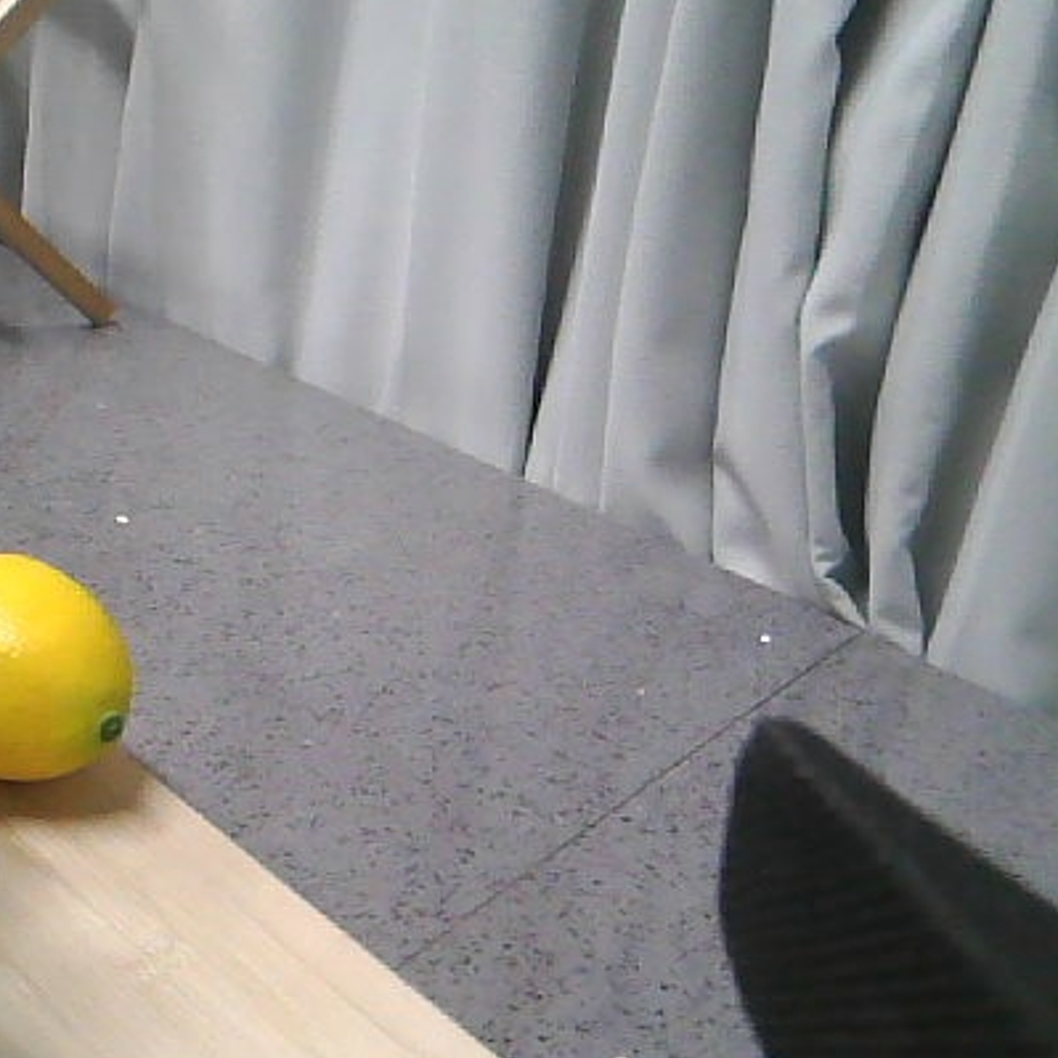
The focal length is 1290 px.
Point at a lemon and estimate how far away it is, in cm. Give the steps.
Position in the image: (41, 661)
Endpoints: (12, 554), (38, 778)
Size in pixels = √((38 - 12)² + (778 - 554)²) = 226 px
Real size ≈ 6.9 cm
Depth = focal length × real size / size in pixels = 1290 × 6.9 / 226 = 39.4 cm
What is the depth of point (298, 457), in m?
0.711
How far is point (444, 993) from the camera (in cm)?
37.1
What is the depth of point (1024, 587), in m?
0.550
